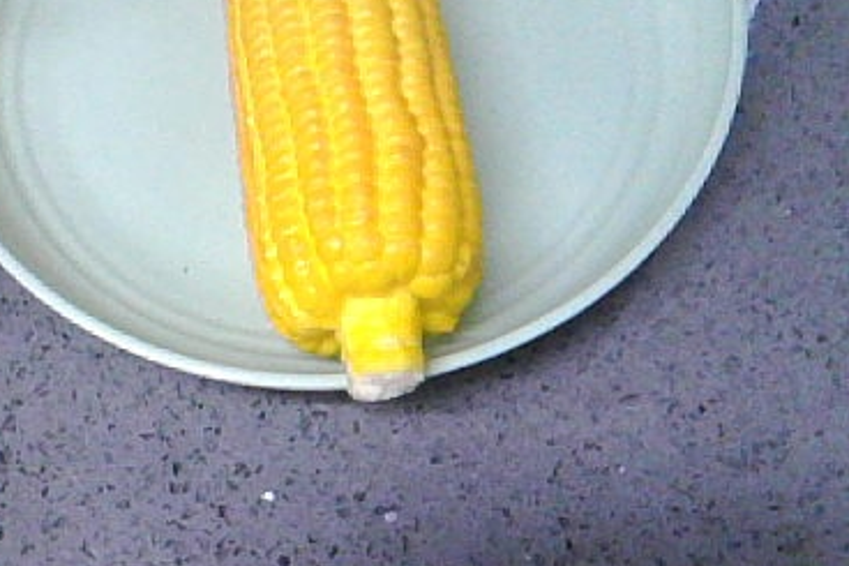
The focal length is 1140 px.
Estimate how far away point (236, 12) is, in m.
0.25
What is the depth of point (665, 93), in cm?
27.1
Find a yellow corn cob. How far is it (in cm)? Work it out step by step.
Position in the image: (356, 151)
Endpoints: (241, 143), (461, 119)
Apparent size = sqrt((461 - 241)**2 + (143 - 119)**2) = 221 px
Actual size ~ 4.6 cm
Depth = focal length * actual size / apparent size = 1140 * 4.6 / 221 = 23.7 cm
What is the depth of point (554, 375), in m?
0.26
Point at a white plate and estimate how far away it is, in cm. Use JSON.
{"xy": [68, 12], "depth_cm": 29.4}
